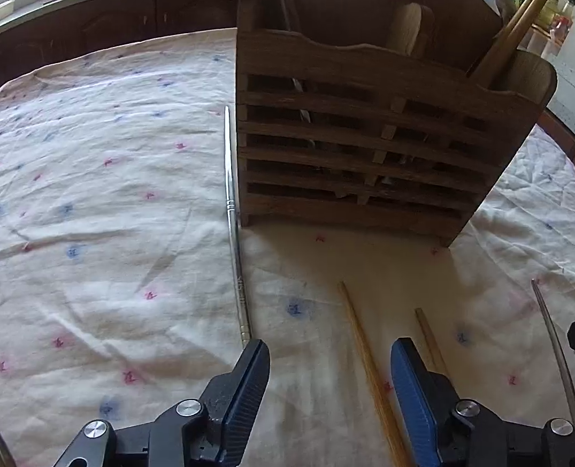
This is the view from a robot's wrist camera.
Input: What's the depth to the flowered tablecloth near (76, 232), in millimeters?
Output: 183 mm.
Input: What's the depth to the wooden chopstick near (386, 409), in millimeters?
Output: 135 mm.
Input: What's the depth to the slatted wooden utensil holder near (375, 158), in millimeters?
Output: 158 mm.
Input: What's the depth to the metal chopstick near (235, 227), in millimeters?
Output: 194 mm.
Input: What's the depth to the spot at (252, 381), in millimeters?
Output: 99 mm.
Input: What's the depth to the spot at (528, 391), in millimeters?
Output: 140 mm.
